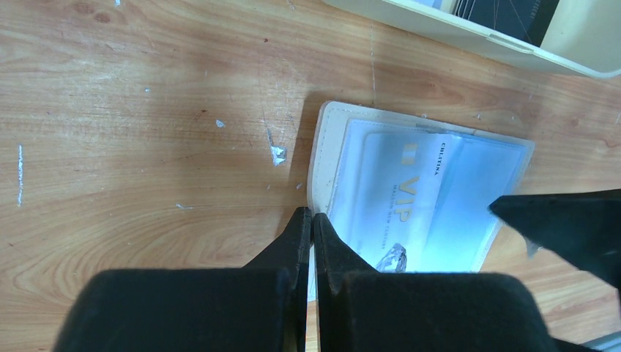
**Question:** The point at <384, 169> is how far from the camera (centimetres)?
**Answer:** Around 16.0 centimetres.

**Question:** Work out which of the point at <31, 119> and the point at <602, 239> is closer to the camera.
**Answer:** The point at <31, 119>.

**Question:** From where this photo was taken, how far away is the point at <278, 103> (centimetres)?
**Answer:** Around 13.6 centimetres.

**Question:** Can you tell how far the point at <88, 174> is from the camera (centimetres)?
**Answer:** Around 11.9 centimetres.

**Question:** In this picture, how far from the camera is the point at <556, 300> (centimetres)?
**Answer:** Around 31.4 centimetres.

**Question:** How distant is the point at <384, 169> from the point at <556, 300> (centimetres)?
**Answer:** Around 28.7 centimetres.

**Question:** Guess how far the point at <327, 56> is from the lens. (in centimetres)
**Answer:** Around 13.6 centimetres.

